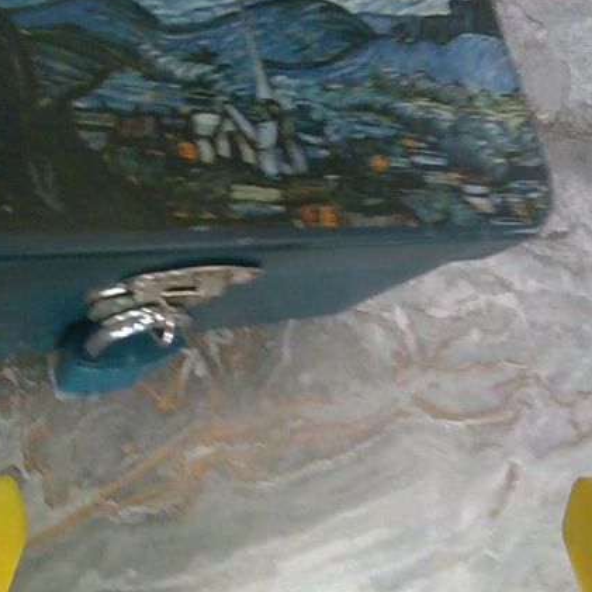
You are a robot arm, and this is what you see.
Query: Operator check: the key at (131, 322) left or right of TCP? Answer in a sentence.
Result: Relative to the end effector, the key at (131, 322) falls on the left.
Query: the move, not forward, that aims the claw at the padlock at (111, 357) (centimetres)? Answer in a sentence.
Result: The in-plane displacement between the gripper axis and the padlock at (111, 357) amounts to 3.7 cm to the left and 1.3 cm up.
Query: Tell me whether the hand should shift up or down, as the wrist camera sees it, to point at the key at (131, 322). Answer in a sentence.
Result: From the wrist cam's viewpoint, getting the tool on the key at (131, 322) means going up.
